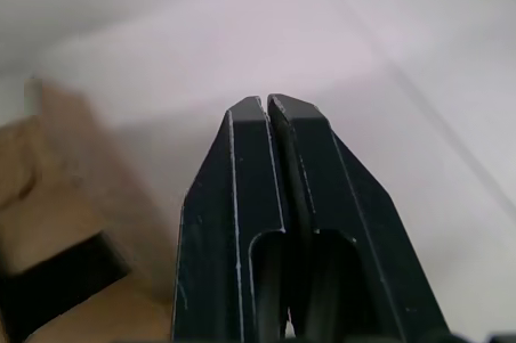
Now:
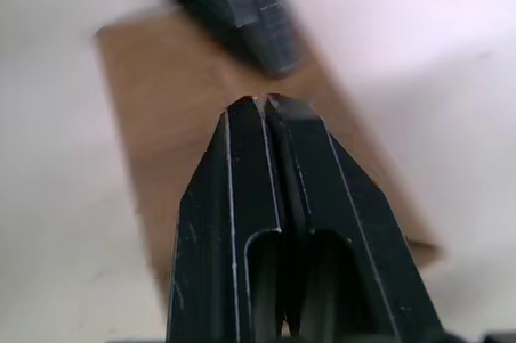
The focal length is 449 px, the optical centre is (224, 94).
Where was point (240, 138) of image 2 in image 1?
on the gripper
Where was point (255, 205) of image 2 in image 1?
on the gripper
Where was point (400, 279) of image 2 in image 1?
on the gripper
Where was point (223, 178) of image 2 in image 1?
on the gripper
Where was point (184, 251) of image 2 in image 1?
on the gripper
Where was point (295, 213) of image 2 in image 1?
on the gripper
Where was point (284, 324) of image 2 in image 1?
on the gripper
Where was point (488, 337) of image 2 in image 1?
on the gripper
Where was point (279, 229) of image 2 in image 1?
on the gripper
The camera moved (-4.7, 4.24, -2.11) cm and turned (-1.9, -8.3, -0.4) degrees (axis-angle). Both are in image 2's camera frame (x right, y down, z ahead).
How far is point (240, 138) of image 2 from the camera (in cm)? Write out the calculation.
In image 1: it moves with the camera, so can't triangulate
Estimated depth ≈ 7.4 cm
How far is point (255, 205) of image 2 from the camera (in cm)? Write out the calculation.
In image 1: it moves with the camera, so can't triangulate
Estimated depth ≈ 6.4 cm
